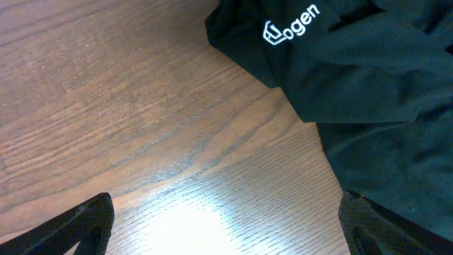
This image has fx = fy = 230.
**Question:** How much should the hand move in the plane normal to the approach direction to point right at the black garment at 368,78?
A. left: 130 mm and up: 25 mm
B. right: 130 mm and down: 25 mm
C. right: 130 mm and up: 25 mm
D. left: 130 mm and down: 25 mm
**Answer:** C. right: 130 mm and up: 25 mm

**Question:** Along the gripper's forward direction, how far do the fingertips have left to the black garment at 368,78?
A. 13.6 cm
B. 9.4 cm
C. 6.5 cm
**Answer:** A. 13.6 cm

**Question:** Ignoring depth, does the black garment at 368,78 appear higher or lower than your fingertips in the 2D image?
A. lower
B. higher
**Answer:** B. higher

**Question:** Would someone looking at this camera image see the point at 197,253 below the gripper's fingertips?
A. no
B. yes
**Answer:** B. yes

